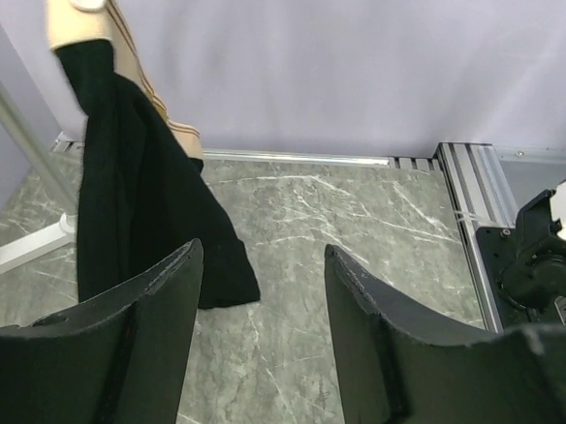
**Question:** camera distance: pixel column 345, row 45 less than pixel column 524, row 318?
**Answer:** no

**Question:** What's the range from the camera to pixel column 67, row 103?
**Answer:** It's about 662 millimeters away.

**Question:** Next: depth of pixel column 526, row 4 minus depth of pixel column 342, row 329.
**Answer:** About 387 millimeters further away.

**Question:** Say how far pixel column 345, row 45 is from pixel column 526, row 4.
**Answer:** About 239 millimeters apart.

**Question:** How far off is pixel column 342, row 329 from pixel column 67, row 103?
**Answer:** Straight line: 720 millimeters.

